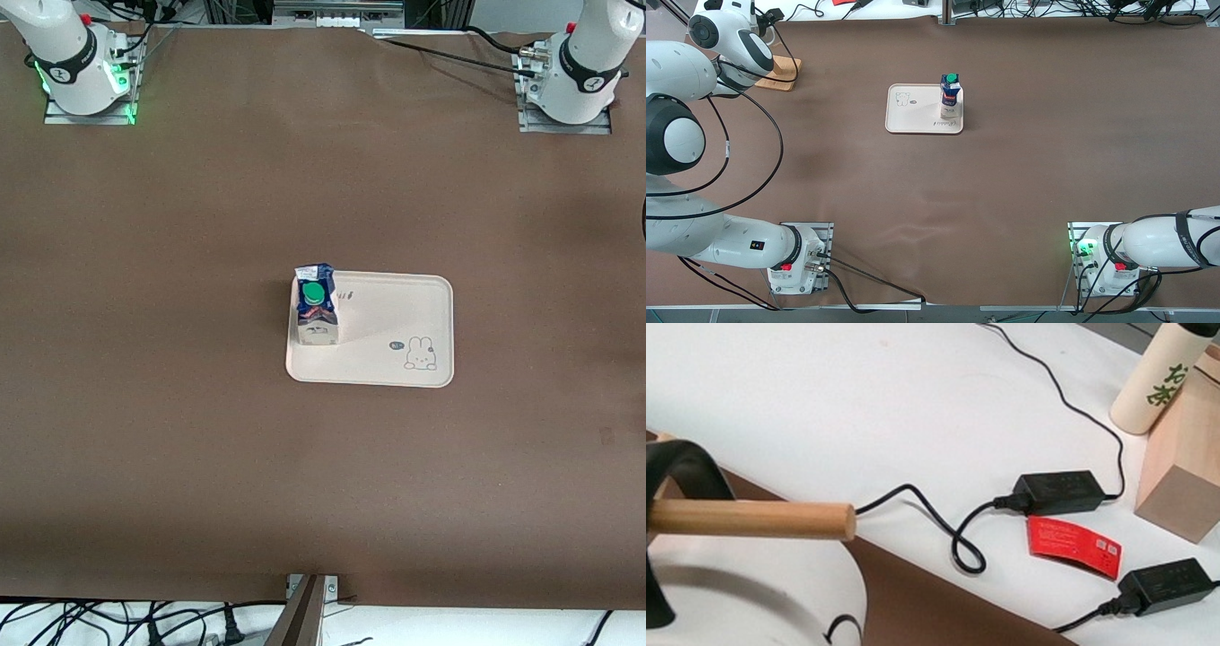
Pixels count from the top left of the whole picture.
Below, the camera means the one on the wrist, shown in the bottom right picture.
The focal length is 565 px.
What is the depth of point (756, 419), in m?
0.649
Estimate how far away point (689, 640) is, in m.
0.147
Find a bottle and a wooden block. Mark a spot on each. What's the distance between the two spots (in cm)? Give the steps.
Bottle: pixel (1168, 354), depth ≈ 76.9 cm
Wooden block: pixel (1194, 453), depth ≈ 70.0 cm
Difference in the image plane ≈ 14.8 cm
Depth difference = 76.9 - 70.0 = 6.9 cm
Distance = sqrt(difference in the image plane^2 + depth difference^2) = sqrt(14.8^2 + 6.9^2) = 16.3 cm
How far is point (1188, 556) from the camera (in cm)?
71.4
